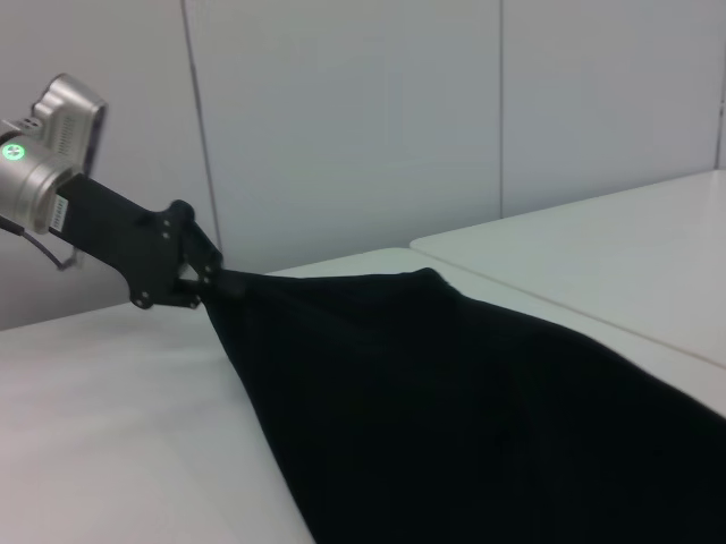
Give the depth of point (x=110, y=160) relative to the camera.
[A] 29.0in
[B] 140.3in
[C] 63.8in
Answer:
A
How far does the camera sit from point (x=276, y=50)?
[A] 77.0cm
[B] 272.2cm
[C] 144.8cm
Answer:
A
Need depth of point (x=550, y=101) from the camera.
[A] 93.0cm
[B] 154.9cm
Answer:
A
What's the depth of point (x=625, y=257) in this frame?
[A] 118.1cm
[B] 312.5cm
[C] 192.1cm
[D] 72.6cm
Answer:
D
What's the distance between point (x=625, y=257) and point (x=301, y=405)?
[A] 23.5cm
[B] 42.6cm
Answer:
B
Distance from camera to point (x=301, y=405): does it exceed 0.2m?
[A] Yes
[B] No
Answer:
A
